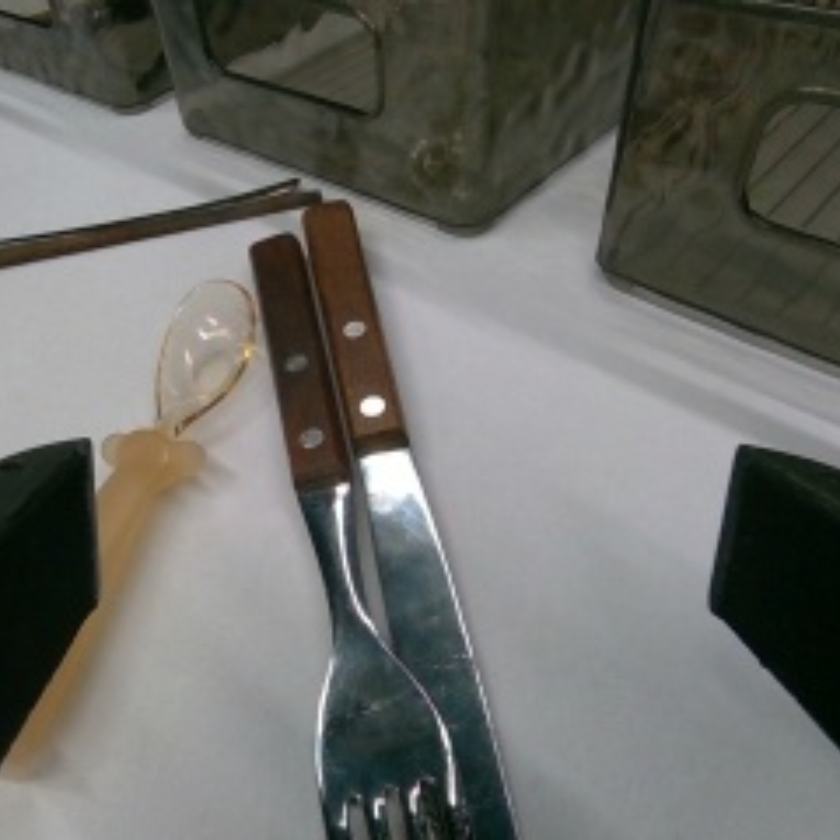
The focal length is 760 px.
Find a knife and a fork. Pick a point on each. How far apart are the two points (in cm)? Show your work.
Knife: pixel (425, 617), depth ≈ 14.9 cm
Fork: pixel (383, 747), depth ≈ 13.3 cm
Gap in the image plane ≈ 2.1 cm
Depth gap = 14.9 - 13.3 = 1.6 cm
Straight-line distance = sqrt(gap in the image plane^2 + depth gap^2) = sqrt(2.1^2 + 1.6^2) = 2.6 cm
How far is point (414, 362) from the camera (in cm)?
20.3
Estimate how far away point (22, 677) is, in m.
0.076
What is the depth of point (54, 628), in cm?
8.2
